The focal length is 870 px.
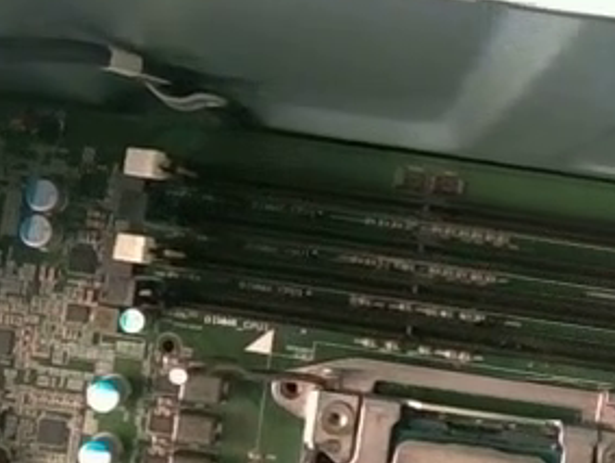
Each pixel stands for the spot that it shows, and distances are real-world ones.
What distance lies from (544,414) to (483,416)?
0.017 metres

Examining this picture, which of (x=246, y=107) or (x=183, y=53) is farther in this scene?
(x=246, y=107)

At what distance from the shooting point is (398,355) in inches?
8.49

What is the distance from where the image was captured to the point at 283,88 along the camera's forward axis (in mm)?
182

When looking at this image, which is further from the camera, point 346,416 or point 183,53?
point 346,416

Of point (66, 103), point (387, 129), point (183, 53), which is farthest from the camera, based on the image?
point (66, 103)

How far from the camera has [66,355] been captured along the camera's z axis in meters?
0.220

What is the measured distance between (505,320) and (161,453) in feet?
0.303

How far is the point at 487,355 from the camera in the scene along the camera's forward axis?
0.702 ft

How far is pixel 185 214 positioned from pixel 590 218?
0.101m

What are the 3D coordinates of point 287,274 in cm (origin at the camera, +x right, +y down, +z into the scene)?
(-0.5, 1.1, 21.7)

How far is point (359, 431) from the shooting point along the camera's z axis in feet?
0.682

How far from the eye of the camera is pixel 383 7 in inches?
4.75

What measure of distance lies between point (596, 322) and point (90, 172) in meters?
0.133

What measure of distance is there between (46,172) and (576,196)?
5.27 inches

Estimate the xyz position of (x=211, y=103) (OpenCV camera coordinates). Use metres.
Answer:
(-0.022, -0.029, 0.202)

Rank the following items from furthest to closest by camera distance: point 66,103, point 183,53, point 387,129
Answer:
point 66,103 > point 387,129 > point 183,53

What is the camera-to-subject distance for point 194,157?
0.220 meters

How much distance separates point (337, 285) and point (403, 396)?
0.032 metres

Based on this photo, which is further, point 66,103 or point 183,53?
point 66,103

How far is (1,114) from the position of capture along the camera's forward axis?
224 millimetres

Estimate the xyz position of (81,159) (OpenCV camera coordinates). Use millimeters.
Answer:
(-57, -18, 222)

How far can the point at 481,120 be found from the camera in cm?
17.1
